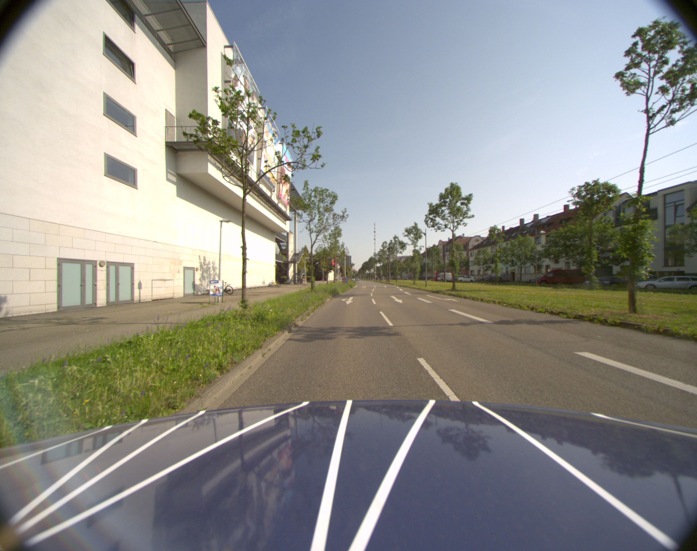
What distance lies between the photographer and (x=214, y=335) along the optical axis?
243 inches

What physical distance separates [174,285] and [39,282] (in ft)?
23.0

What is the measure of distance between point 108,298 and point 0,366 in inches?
368

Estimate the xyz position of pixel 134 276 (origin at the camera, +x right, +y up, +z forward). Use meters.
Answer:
(-11.82, 0.07, 13.43)

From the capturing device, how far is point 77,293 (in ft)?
34.9

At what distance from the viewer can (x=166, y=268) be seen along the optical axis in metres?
15.7

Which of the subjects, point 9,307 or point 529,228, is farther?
point 529,228

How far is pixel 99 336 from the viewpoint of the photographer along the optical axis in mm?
6570

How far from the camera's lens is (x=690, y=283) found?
2269 cm

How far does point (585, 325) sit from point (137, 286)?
19.9m

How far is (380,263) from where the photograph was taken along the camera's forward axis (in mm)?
74579

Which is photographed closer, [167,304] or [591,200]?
[167,304]

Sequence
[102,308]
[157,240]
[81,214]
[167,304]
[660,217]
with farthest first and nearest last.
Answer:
1. [660,217]
2. [157,240]
3. [167,304]
4. [102,308]
5. [81,214]

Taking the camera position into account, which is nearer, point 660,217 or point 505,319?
point 505,319

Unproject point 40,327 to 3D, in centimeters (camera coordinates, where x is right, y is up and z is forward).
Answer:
(-954, -151, 755)

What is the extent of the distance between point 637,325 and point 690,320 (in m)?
2.40

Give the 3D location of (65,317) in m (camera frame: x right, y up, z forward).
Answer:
(-10.94, -1.51, 9.40)

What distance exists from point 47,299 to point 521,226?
7903 cm

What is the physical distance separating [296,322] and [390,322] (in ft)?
10.8

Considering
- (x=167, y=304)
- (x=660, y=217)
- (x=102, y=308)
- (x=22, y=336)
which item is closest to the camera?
(x=22, y=336)

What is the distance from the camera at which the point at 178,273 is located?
663 inches

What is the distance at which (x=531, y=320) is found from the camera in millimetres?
8512

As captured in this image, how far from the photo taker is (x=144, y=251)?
46.1ft
